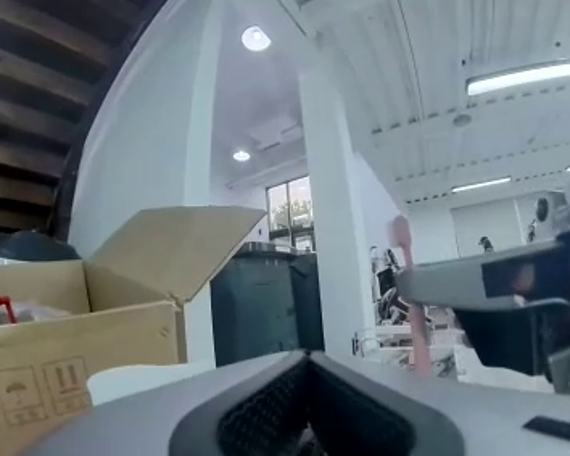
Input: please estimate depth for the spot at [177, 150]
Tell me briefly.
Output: Maybe 0.74 meters.
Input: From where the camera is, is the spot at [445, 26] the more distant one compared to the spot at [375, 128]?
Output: no
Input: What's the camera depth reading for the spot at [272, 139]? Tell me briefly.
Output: It's about 6.21 meters away.
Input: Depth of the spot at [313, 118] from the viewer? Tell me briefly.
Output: Its depth is about 1.51 meters.
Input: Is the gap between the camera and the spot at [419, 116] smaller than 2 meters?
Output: no
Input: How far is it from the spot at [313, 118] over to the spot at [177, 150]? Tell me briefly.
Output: My estimate is 1.04 meters.
